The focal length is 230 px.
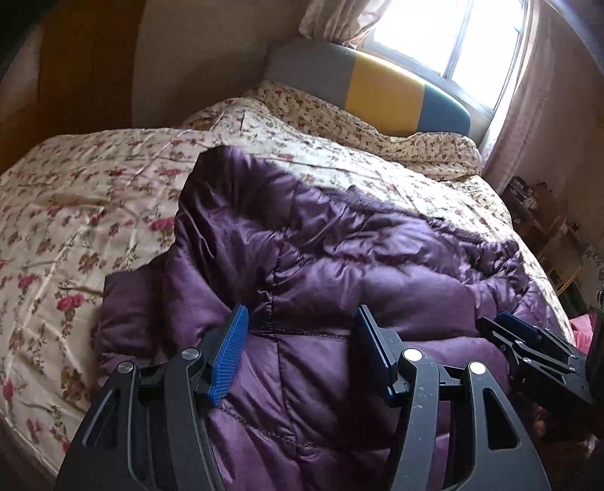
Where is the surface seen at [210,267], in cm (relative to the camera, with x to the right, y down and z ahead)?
(-5.2, 0.8, 12.8)

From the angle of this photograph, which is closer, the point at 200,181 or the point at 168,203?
the point at 200,181

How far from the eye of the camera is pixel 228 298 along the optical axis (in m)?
0.125

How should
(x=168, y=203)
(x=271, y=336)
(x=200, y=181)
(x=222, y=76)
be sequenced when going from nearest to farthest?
(x=271, y=336) < (x=200, y=181) < (x=168, y=203) < (x=222, y=76)

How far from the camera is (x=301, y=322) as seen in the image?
127mm

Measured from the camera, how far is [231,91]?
1.032 meters

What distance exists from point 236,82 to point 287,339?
4.475 feet

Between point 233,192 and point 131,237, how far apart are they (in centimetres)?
12.0

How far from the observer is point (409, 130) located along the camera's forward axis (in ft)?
3.042

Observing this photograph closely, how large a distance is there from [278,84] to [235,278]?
97.3cm

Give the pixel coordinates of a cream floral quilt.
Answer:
(94,196)

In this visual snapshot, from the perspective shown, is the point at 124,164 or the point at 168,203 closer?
the point at 168,203

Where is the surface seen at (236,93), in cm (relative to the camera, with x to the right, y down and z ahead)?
(-35.8, -89.1, 104.3)

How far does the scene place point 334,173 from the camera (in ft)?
1.240

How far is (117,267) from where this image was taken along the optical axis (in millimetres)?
153

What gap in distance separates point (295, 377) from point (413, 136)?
1.139m

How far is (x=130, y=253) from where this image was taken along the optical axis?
0.166 m

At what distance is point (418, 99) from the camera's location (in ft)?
2.773
